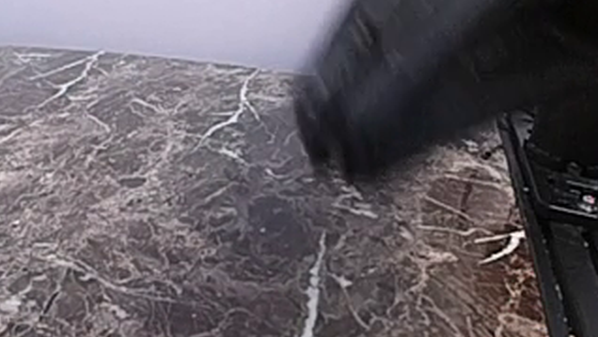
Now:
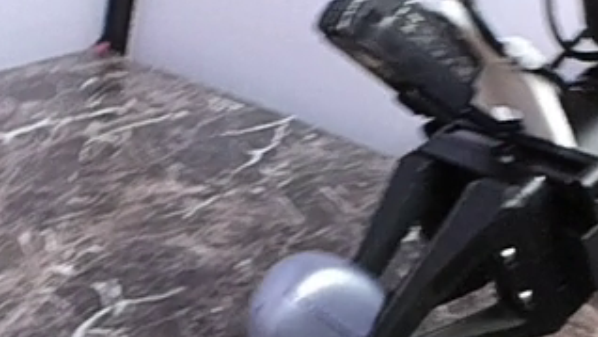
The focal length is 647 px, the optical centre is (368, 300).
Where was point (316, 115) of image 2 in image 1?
[129, 46]
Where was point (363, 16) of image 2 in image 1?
moved
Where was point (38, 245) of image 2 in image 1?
out of view
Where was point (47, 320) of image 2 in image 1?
out of view
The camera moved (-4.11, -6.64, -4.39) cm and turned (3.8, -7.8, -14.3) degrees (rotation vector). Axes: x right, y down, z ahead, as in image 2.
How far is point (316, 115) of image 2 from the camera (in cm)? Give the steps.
Match in image 1: (129, 46)
Lens distortion: too large to triangulate
Depth by eye ≈ 76.5 cm
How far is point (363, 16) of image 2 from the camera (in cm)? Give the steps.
Match in image 1: it moved, so can't triangulate
Depth by eye ≈ 18.6 cm
